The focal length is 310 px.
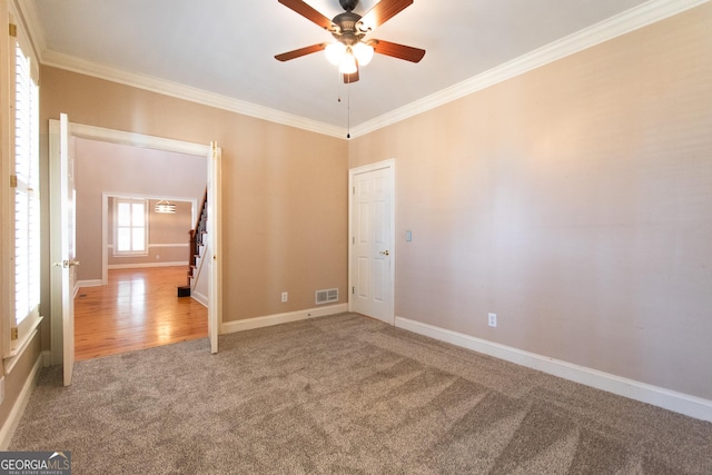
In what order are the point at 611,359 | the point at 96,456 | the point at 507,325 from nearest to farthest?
the point at 96,456
the point at 611,359
the point at 507,325

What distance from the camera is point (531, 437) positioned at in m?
1.83

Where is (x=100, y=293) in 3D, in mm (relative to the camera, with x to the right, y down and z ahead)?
(-5081, 1107, 6109)

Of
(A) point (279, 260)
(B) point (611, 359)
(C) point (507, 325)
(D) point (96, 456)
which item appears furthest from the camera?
(A) point (279, 260)

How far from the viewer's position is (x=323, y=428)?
1909 mm

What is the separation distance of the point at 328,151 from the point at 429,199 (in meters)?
1.81

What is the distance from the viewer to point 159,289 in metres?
6.56

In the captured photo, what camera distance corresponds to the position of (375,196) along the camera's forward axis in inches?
172

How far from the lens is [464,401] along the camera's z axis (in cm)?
223

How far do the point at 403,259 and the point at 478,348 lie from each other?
1.34 meters

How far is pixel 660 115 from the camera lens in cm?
217

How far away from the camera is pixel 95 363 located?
285cm

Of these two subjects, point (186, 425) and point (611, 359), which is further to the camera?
point (611, 359)

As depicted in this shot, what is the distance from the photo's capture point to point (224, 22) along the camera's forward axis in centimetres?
235

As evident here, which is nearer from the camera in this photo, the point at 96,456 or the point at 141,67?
the point at 96,456

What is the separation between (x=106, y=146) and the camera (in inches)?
298

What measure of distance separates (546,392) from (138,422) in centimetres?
289

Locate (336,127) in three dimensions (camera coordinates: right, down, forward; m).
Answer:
(-0.29, -1.65, 4.59)

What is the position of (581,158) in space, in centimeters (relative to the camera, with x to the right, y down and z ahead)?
(184, -65, 251)

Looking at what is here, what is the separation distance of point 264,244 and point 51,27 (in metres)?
2.66

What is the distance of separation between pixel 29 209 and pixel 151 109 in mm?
1534

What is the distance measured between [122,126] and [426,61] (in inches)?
120

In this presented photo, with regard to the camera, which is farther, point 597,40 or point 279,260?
point 279,260
